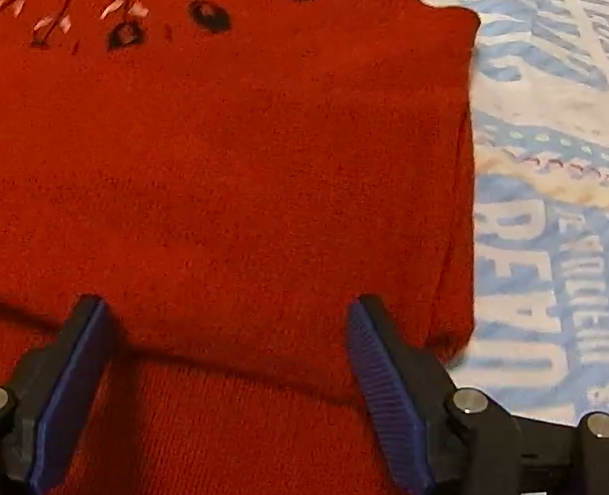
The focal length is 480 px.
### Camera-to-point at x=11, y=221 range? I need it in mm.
Approx. 131 mm

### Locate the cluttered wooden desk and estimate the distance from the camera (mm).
Not visible

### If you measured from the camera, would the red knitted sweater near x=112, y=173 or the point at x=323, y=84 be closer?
The red knitted sweater near x=112, y=173

